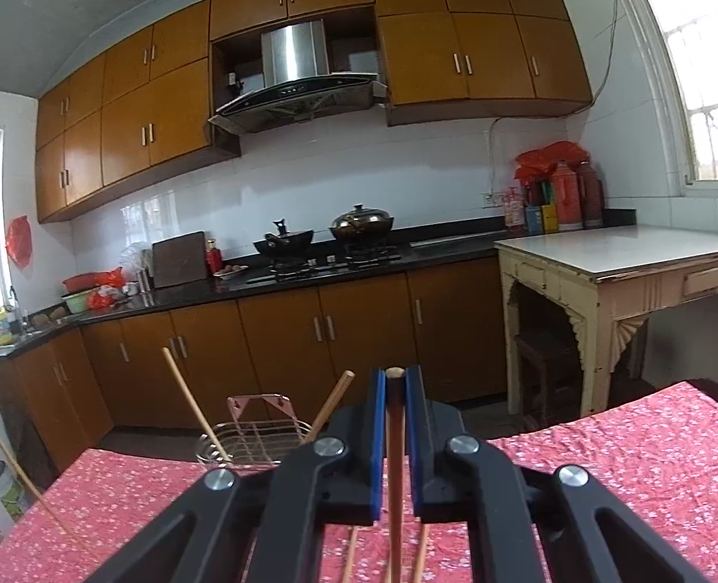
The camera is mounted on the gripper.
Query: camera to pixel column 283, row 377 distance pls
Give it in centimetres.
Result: 156.2 centimetres
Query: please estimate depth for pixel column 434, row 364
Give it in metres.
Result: 1.519 metres
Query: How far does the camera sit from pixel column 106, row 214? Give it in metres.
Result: 2.028 metres
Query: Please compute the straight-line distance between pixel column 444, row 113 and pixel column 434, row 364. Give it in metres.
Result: 1.265 metres
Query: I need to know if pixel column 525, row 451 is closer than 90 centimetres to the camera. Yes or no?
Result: yes
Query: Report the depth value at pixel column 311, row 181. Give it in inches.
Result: 75.5 inches
